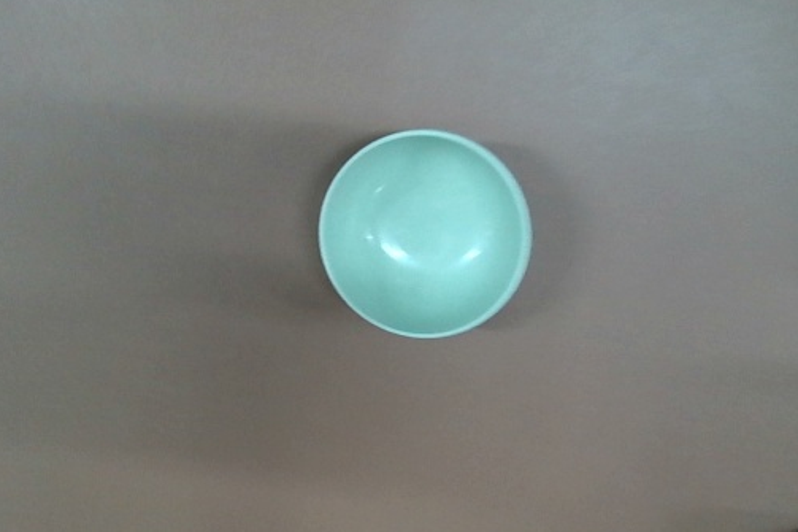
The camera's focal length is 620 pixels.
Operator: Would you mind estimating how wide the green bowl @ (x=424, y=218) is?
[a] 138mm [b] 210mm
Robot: [a]
